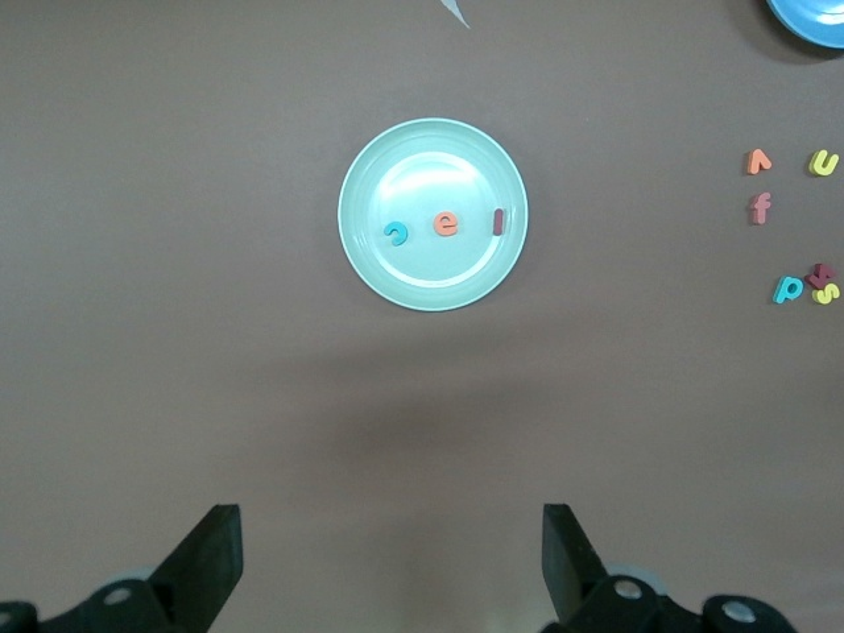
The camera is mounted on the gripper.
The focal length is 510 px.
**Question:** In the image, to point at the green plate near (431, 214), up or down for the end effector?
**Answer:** up

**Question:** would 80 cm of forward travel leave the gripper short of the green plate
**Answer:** No

